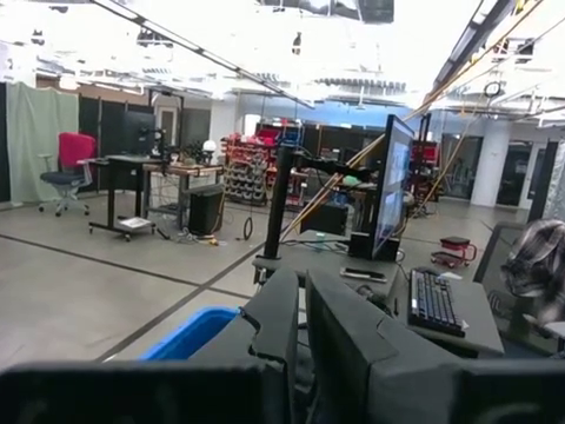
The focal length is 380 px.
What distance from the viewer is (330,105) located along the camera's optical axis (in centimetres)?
554.9

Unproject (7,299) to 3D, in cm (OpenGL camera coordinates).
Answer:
(-184.2, -58.7, -245.0)

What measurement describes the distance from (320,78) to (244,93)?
112.7cm

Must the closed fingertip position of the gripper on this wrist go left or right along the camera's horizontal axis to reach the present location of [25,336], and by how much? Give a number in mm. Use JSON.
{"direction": "left", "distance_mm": 1487}

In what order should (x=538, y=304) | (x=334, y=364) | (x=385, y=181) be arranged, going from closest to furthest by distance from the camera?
(x=334, y=364), (x=385, y=181), (x=538, y=304)

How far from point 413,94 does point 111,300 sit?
463.6cm

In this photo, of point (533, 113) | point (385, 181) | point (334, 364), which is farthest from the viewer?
point (533, 113)

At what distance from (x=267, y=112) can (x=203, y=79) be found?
1.054m

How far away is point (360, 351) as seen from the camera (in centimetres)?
6.1

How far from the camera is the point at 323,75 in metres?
5.316

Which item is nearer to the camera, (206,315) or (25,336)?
(206,315)

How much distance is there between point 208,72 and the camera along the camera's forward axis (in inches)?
214.70

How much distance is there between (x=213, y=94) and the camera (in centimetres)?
555.0

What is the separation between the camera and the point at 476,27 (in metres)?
3.018

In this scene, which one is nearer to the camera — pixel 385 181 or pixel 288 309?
pixel 288 309

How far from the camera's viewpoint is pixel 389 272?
1320 mm

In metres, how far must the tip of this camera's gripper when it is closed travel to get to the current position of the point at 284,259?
1.240

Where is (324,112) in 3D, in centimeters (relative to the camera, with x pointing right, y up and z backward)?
(59.7, 144.3, -557.5)

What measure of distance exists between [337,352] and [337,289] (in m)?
0.018

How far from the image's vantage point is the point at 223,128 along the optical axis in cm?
562.4

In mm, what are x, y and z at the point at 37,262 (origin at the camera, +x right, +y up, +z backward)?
(-2034, -414, -3048)

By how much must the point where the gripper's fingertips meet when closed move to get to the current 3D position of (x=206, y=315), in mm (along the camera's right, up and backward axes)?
(-161, -189, -657)

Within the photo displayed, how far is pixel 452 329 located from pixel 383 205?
1.397ft

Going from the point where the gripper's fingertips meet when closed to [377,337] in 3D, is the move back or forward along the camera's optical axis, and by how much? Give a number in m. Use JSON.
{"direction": "back", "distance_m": 0.044}

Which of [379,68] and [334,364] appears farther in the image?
[379,68]

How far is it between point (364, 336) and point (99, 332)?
253.0 cm

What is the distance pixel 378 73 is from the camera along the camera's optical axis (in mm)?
5181
